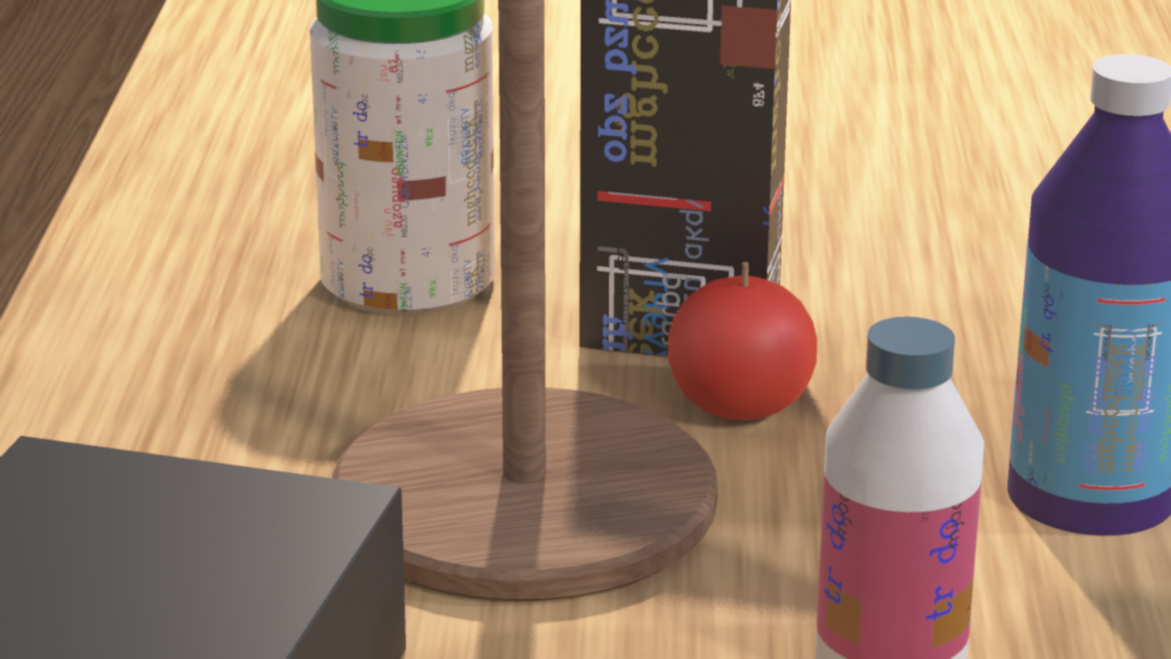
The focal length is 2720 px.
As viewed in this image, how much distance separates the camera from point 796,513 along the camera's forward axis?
1.090m

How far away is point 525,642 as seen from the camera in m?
1.004

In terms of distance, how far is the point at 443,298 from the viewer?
1.244 metres

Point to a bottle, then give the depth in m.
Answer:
[900,504], 0.933 m

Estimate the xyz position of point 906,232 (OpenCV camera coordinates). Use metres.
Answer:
(0.157, -0.048, 1.336)

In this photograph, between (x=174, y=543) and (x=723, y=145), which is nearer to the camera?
(x=174, y=543)

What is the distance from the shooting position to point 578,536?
1046 mm

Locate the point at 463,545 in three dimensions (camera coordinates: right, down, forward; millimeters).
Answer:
(-47, 83, 1039)

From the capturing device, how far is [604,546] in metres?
1.039

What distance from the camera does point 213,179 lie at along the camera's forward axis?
4.563ft

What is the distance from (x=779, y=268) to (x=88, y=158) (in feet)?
1.313

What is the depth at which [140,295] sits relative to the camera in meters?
1.268

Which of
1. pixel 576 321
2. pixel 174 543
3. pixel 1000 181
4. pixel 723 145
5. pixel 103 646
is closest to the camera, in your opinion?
pixel 103 646

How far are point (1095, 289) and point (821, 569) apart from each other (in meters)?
0.159

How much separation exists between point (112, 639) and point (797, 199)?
58.1cm

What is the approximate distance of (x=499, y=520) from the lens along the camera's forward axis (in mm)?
1056

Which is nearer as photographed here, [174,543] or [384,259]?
[174,543]

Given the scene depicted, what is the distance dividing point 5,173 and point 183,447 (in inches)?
100.13
